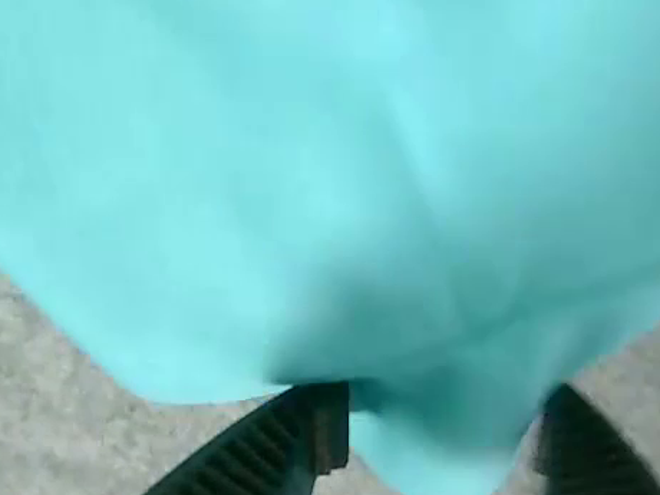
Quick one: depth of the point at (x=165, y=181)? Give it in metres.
Approximately 0.132 m.
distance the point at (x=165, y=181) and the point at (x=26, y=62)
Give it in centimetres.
Approximately 3.2 cm.
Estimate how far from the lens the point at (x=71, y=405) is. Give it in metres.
Approximately 0.182 m.
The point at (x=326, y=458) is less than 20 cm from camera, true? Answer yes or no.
Yes.
